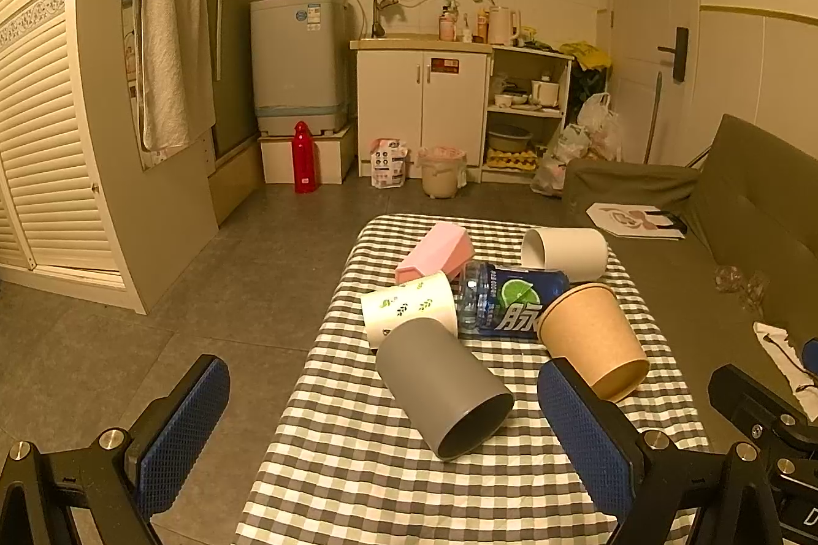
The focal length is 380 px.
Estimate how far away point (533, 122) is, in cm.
209.5
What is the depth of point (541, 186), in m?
1.98
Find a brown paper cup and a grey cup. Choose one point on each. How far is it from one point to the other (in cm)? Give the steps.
Brown paper cup: at (585, 329), depth ~ 28.0 cm
Grey cup: at (445, 390), depth ~ 24.3 cm
Offset in the image plane ~ 13.1 cm
Depth offset = 28.0 - 24.3 = 3.7 cm
Straight-line distance = sqrt(offset in the image plane**2 + depth offset**2) = sqrt(13.1**2 + 3.7**2) = 13.6 cm
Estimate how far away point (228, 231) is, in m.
1.64
